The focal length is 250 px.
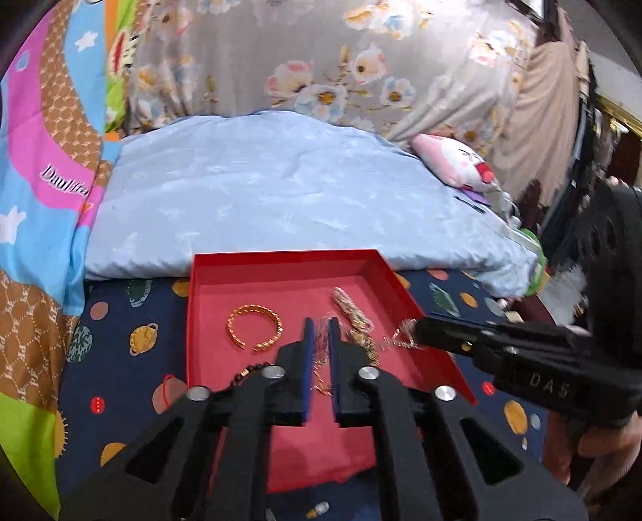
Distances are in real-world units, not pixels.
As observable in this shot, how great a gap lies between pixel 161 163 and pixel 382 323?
55.3 cm

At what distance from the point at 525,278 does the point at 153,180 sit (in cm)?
98.0

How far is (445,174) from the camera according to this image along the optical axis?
87.8cm

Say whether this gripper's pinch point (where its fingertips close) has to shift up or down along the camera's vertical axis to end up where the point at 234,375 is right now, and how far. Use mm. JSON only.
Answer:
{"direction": "down", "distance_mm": 74}

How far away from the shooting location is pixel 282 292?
0.30 meters

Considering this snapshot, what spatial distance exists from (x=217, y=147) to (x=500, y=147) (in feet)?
4.34

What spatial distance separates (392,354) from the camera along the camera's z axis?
0.27m

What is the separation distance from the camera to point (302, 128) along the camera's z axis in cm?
85.0

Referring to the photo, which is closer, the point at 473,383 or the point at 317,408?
the point at 317,408

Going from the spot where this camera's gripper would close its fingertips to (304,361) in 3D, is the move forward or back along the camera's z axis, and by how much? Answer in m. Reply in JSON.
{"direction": "back", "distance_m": 0.042}

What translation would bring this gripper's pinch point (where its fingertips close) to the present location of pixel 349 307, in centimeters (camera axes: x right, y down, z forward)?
(3.4, 2.1, 16.1)

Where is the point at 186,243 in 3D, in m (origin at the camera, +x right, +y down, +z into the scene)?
(-0.171, -0.022, 0.280)

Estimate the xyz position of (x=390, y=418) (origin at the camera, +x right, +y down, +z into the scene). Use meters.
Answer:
(0.019, 0.044, 0.057)

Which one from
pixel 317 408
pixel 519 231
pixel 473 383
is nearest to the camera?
pixel 317 408

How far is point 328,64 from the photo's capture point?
745 mm

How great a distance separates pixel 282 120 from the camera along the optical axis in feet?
2.79

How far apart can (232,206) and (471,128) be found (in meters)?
1.24

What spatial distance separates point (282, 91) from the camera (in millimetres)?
811

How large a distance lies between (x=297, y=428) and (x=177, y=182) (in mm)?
431

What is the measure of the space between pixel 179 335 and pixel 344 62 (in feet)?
3.41

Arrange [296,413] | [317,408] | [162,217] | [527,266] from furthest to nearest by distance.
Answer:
[527,266] → [162,217] → [317,408] → [296,413]

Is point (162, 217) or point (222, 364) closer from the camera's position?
point (222, 364)

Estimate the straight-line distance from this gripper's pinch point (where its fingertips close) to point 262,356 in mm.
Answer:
131

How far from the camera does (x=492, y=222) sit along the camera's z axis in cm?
71.2

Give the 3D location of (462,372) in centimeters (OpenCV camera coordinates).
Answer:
(18.2, 14.4, 25.7)

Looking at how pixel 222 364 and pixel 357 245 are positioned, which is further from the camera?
pixel 357 245

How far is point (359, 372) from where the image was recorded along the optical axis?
76 millimetres
